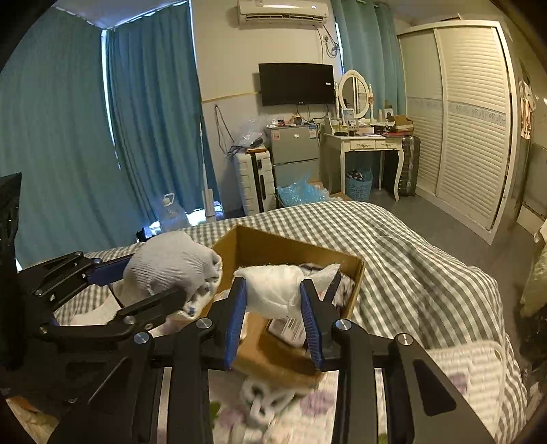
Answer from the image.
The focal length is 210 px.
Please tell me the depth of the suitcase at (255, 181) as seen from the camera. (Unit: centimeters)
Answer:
159.9 centimeters or so.
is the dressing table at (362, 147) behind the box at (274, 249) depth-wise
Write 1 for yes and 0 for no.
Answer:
1
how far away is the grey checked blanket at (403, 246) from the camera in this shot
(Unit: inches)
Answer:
The camera is 14.4 inches from the grey checked blanket at (403, 246).
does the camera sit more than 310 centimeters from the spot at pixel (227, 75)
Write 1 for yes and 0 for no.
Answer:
0
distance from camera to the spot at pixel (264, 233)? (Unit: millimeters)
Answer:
The spot at pixel (264, 233) sits about 322 millimeters away.
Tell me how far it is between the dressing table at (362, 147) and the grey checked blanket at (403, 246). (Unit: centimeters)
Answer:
It comes to 153.3 centimeters.
